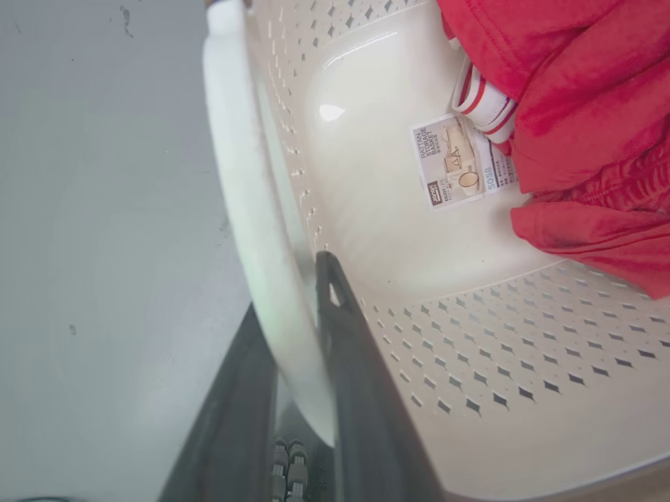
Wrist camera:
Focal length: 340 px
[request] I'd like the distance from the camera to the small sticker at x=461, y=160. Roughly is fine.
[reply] about 0.27 meters
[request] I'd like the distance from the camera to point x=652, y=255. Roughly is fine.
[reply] about 0.22 meters
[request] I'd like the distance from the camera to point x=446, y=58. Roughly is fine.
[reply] about 0.25 meters
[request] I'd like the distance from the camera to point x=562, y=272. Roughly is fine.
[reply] about 0.27 meters
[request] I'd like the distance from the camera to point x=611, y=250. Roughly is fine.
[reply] about 0.23 meters
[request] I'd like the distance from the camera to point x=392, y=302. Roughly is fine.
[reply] about 0.28 meters
